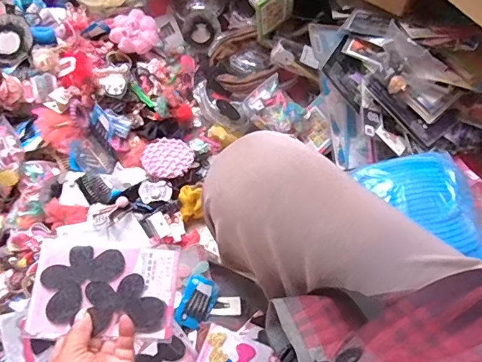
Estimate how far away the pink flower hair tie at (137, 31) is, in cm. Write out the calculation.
Opposite edges: (108, 35), (159, 35)
Physical size: about 10.8 cm
Apparent size = 159 - 108 = 51 px
Focal length: about 440 px
Depth = focal length * physical size / apparent size = 440 * 10.8 / 51 = 93.2 cm
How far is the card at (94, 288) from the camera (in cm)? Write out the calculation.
Opposite edges: (32, 291), (176, 290)
Physical size: about 14.8 cm
Apparent size = sqrt((176 - 32)^2 + (291 - 290)^2) = 144 px
Depth = focal length * physical size / apparent size = 440 * 14.8 / 144 = 45.2 cm
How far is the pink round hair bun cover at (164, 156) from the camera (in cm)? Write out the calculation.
Opposite edges: (140, 157), (195, 157)
Physical size: about 10.6 cm
Apparent size = 195 - 140 = 55 px
Depth = focal length * physical size / apparent size = 440 * 10.6 / 55 = 84.8 cm
